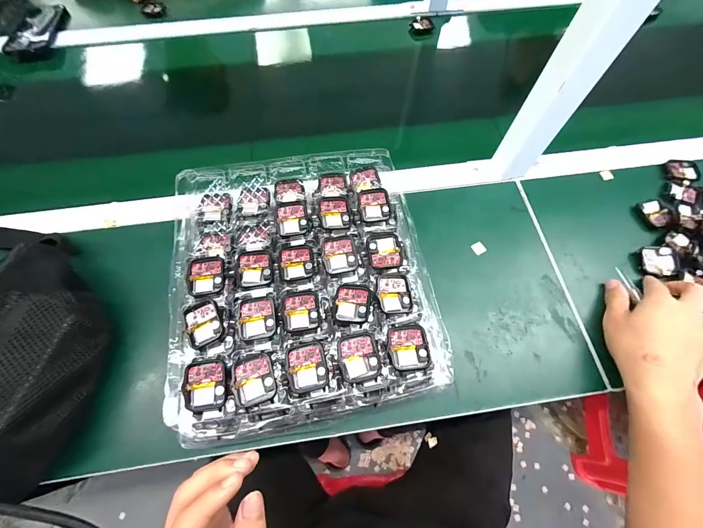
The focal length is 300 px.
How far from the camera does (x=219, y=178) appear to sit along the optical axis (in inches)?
14.63

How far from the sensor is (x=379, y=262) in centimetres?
33.1

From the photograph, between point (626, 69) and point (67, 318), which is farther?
point (626, 69)

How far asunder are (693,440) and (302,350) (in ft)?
1.217

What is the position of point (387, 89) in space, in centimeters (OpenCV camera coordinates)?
(7.9, -38.0, 65.8)

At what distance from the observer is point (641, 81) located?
1.360m

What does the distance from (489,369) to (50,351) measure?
459 mm

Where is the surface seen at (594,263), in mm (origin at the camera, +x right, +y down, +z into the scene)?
(324, 0, 402)

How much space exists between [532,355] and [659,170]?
1.218 feet

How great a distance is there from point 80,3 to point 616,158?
3.858 feet

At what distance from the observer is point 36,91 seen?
0.686 meters

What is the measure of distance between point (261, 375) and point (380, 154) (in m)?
0.298

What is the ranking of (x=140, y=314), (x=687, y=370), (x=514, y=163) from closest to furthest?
1. (x=687, y=370)
2. (x=140, y=314)
3. (x=514, y=163)

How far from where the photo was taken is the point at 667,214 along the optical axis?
41.9cm

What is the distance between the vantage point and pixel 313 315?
1.018 ft

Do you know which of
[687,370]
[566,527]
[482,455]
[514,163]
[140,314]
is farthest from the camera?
[566,527]

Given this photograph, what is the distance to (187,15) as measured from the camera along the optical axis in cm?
73.6

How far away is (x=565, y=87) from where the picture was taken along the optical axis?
0.321 m

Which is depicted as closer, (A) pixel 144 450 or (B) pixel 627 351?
(B) pixel 627 351

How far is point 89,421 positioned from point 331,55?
672mm

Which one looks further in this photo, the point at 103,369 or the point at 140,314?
the point at 140,314

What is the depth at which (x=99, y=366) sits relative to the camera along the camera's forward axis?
0.327 metres

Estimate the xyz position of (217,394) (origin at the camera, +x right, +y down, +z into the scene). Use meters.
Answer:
(-0.123, 0.120, 0.277)
